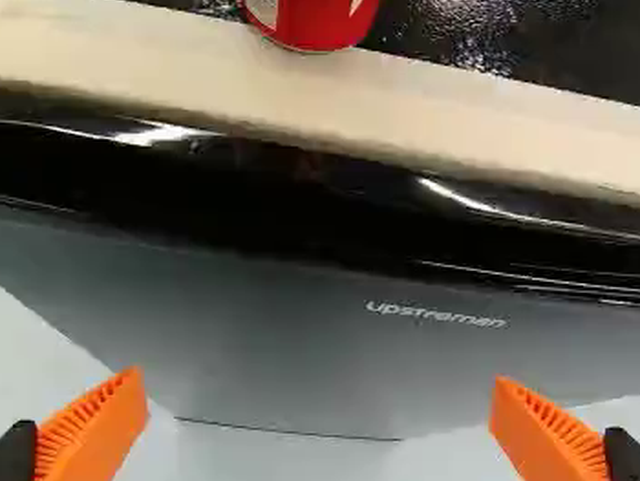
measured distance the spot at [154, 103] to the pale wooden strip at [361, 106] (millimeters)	82
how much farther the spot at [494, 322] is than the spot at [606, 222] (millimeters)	40
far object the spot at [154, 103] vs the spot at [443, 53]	spot at [443, 53]
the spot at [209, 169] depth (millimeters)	169
